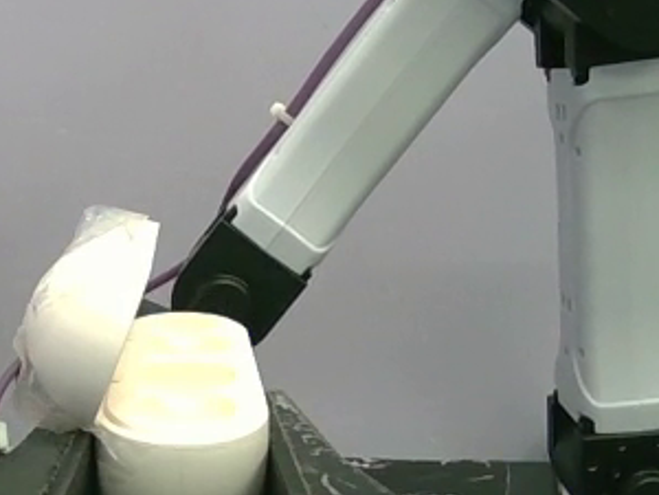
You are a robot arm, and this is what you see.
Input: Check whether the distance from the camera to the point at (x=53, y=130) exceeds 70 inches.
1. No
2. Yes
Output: 1.
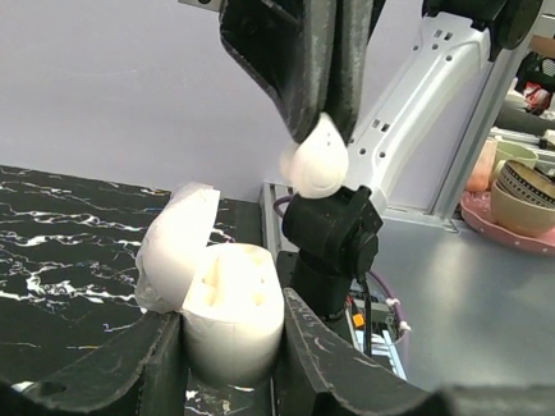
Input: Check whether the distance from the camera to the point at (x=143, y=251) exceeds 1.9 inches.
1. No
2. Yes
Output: 2.
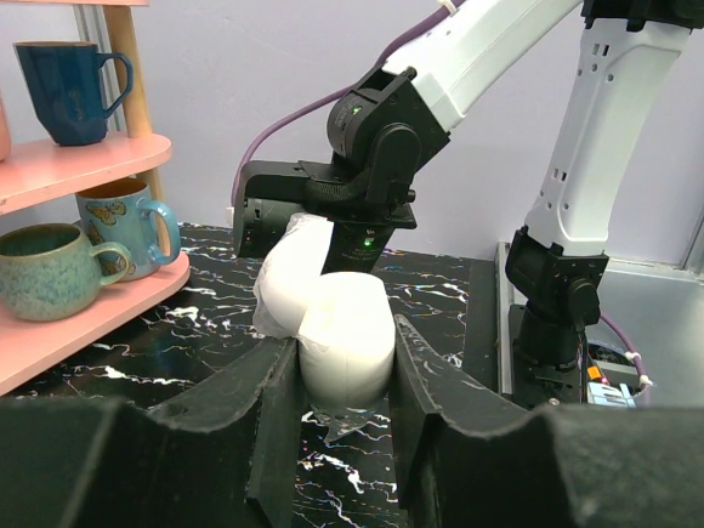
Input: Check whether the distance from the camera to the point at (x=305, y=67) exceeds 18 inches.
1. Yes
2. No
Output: 1.
